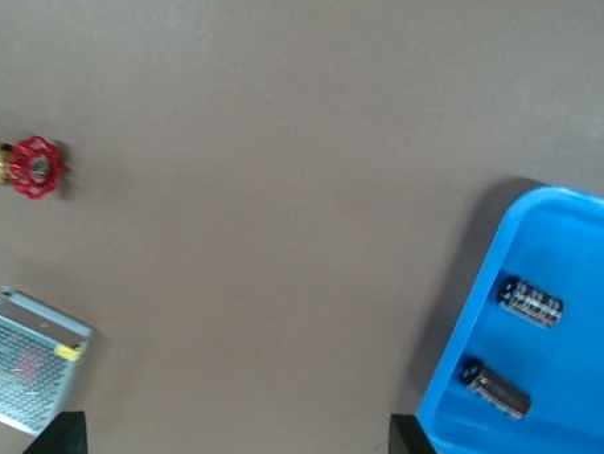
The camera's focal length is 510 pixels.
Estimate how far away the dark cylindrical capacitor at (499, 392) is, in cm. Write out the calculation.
Actual size ≈ 6.6 cm
Edge pixels: (464, 366), (526, 412)
Apparent size = √((526 − 464)² + (412 − 366)²) = 77 px
Depth = focal length × actual size ÷ apparent size = 510 × 6.6 ÷ 77 = 43.7 cm
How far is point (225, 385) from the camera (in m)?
0.507
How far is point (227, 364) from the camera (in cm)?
50.0
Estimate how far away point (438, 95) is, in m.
0.413
